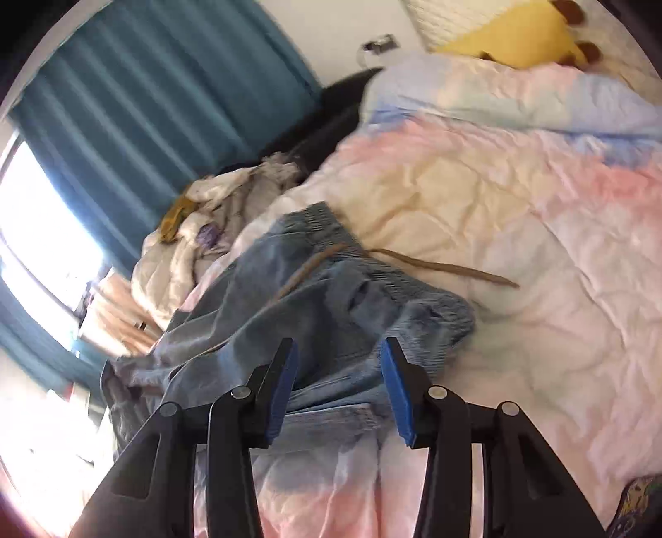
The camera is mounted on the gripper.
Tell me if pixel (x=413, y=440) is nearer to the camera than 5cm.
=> No.
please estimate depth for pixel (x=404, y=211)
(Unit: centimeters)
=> I'd say 32.5cm.
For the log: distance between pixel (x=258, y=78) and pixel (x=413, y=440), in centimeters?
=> Looks like 173.0cm.
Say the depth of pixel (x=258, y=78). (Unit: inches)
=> 44.6in.
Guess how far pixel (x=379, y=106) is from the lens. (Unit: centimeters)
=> Maybe 58.2cm.
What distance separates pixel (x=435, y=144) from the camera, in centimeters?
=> The camera is 36.0cm from pixel (x=435, y=144).
